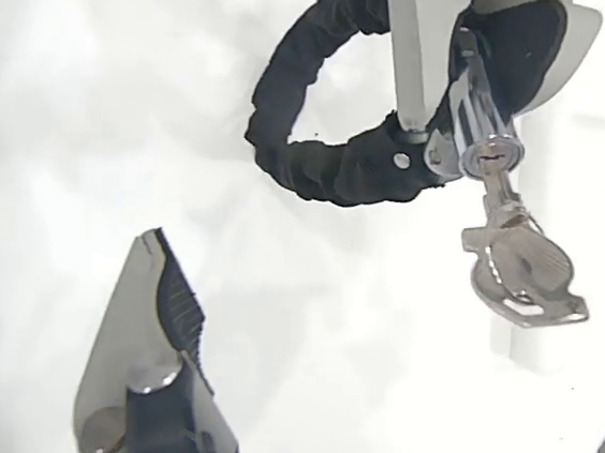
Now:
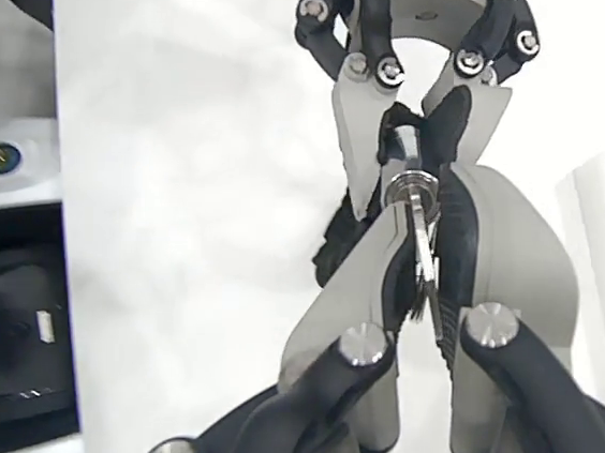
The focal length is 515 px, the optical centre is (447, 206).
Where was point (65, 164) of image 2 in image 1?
out of view
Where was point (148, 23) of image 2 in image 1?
out of view
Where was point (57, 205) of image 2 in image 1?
out of view
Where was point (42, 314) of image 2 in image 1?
out of view
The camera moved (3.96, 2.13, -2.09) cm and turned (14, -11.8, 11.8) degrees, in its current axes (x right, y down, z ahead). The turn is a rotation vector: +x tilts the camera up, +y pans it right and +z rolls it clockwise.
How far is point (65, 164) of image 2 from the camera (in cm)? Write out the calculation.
Match in image 1: out of view, so can't triangulate
Estimated depth ≈ 41.0 cm
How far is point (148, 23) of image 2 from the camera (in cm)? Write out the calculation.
Match in image 1: out of view, so can't triangulate
Estimated depth ≈ 44.6 cm
